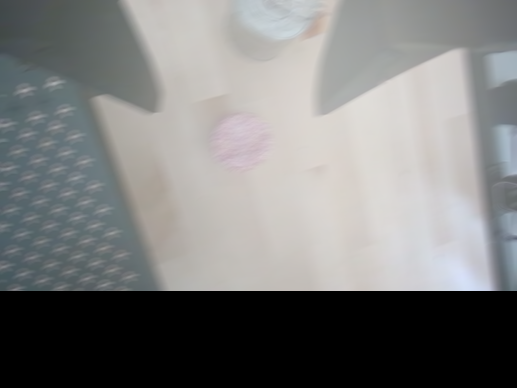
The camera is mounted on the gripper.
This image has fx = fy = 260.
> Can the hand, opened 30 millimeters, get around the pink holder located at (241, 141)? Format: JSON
{"value": false}
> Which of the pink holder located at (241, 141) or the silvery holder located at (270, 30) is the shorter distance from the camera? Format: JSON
{"value": "silvery holder"}
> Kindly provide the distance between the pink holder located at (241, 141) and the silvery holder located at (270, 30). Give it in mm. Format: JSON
{"value_mm": 110}
